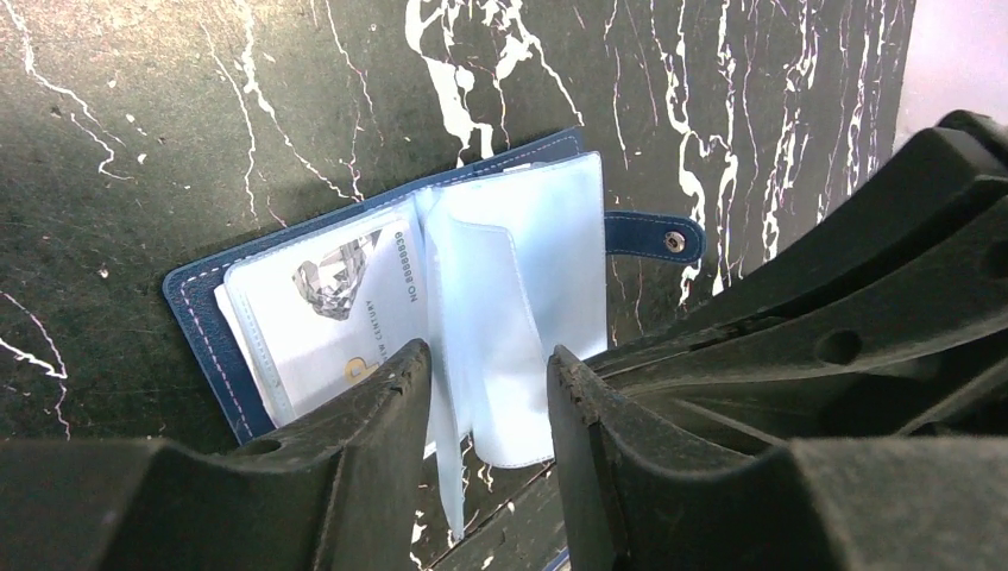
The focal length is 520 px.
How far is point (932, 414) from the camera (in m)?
0.12
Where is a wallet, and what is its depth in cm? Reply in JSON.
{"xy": [457, 262], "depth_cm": 16.3}
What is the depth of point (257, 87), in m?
0.14
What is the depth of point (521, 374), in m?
0.17
